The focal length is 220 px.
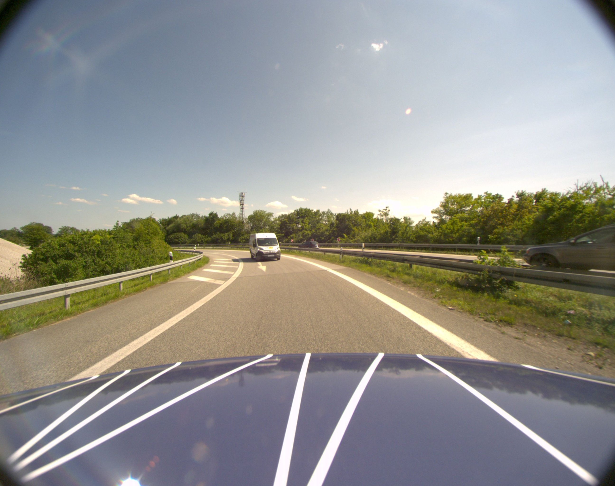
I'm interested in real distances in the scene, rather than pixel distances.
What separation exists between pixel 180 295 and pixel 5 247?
31.2 m

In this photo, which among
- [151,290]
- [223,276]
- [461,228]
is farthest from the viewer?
[461,228]

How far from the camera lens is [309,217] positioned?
63192 mm

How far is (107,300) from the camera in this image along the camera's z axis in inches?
265

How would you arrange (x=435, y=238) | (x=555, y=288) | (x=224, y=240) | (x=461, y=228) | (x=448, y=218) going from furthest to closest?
(x=224, y=240), (x=448, y=218), (x=435, y=238), (x=461, y=228), (x=555, y=288)

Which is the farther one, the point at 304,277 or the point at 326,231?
the point at 326,231

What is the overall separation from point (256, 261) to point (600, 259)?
61.8ft

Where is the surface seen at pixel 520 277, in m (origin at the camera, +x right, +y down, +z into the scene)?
(4.62, 0.70, 4.72)

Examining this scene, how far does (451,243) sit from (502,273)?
17743 millimetres

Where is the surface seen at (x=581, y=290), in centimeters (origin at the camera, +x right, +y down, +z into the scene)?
(474, 77, 375)

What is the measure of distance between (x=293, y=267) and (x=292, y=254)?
11.2m

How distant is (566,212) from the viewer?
13112 millimetres

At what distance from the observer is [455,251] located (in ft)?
67.6

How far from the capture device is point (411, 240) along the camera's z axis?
2576cm

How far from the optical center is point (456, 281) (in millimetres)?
6363

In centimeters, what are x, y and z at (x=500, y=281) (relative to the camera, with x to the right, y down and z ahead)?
(457, 87, 515)

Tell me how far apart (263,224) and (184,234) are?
1298 inches

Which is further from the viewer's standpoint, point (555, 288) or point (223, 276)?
point (223, 276)

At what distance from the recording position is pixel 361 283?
8189 millimetres

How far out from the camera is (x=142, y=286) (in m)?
9.54

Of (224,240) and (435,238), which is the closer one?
(435,238)

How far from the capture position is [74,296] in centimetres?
584

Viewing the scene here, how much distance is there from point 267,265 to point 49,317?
35.7 feet
